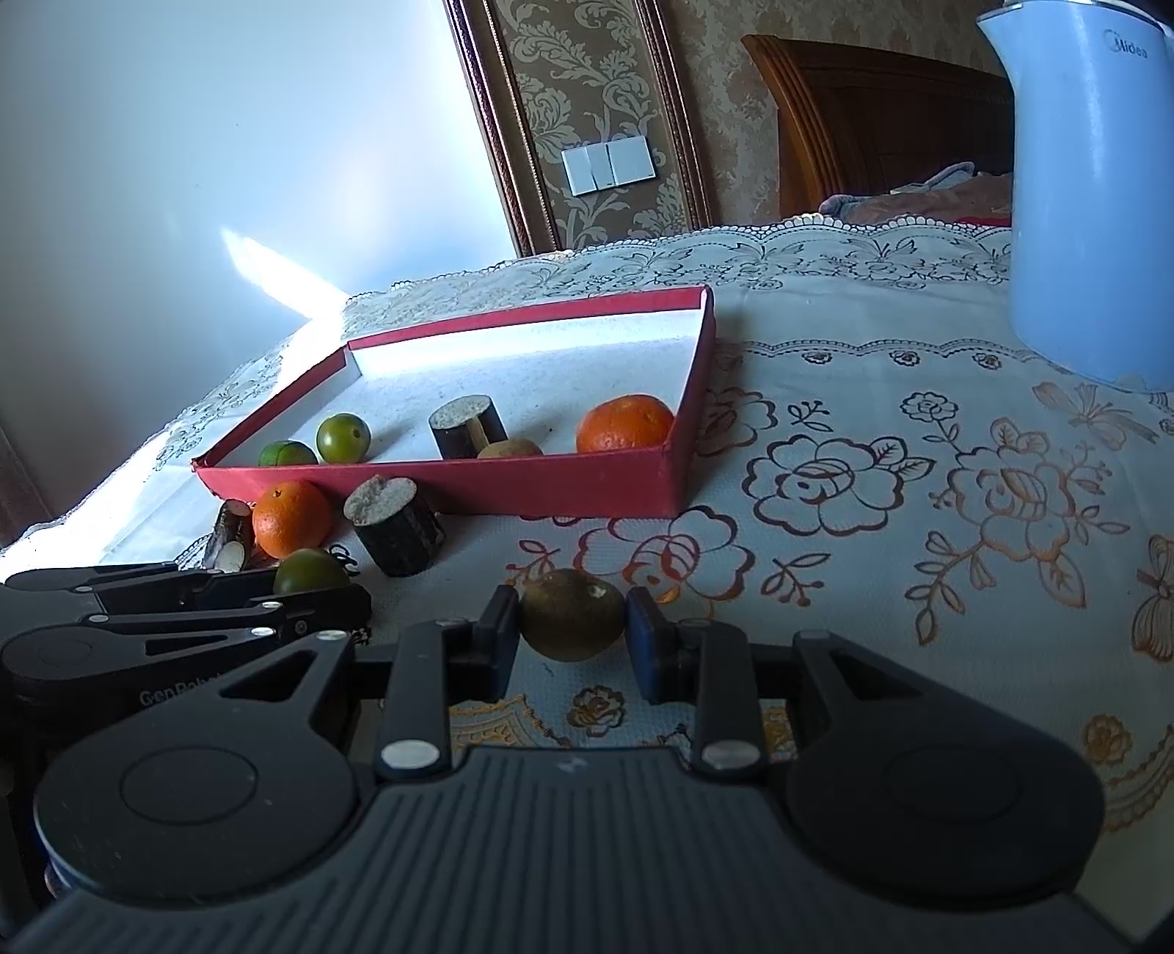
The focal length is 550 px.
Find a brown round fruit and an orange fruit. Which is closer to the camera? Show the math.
Brown round fruit: pixel (569, 614), depth ≈ 13.0 cm
Orange fruit: pixel (625, 422), depth ≈ 22.1 cm
Compare the depths: 13.0 < 22.1
Closer to the camera: brown round fruit
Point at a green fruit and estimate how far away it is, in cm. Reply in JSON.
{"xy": [344, 439], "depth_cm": 30.5}
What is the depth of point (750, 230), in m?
0.542
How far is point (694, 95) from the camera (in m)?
0.939
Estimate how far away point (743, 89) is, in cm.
96.6
